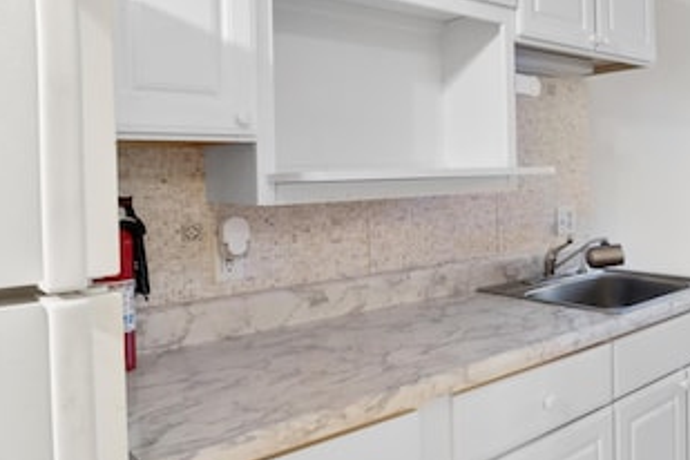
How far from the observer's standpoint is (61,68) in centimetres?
78

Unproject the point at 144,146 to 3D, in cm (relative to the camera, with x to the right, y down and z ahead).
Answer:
(-47, -21, 171)

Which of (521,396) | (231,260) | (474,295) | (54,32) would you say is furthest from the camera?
(474,295)

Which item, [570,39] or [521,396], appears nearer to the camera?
[521,396]

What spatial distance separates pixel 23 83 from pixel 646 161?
285cm

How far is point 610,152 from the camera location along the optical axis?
9.20 feet

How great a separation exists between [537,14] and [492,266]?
0.90 m

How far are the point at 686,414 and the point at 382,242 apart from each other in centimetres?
111

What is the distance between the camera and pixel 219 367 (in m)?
1.55

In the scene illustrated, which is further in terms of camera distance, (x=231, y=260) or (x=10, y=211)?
(x=231, y=260)

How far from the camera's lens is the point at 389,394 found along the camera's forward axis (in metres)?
1.29

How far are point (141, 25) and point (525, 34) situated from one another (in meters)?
1.11

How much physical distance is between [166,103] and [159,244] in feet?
1.47

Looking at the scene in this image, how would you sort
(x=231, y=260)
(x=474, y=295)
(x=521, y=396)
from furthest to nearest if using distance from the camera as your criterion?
(x=474, y=295)
(x=231, y=260)
(x=521, y=396)

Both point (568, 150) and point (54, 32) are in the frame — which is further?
point (568, 150)

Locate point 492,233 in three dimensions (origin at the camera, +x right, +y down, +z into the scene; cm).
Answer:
(57, 1, 240)

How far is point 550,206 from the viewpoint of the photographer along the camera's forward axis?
2.59 metres

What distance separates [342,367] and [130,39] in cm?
80

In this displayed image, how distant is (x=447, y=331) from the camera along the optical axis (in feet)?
5.67

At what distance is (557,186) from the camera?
8.56 feet

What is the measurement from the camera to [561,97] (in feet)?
8.53

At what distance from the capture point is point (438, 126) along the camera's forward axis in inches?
84.4

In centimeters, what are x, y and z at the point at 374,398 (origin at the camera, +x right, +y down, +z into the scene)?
(7, 32, 127)
